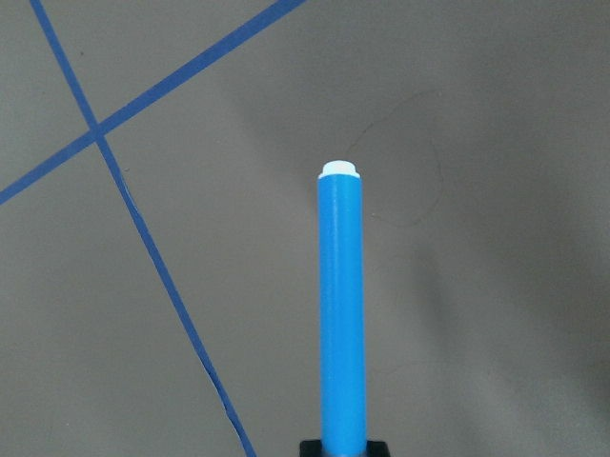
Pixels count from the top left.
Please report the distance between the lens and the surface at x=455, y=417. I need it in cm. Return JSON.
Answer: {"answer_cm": 30.6}
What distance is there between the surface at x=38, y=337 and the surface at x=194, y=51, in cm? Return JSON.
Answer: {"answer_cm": 32.2}
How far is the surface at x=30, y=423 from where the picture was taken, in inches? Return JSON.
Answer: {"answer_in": 18.4}
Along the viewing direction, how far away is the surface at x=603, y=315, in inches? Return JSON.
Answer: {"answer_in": 10.3}
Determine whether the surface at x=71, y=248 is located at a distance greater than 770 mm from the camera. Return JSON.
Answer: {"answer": false}
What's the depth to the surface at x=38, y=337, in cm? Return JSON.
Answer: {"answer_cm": 43.3}
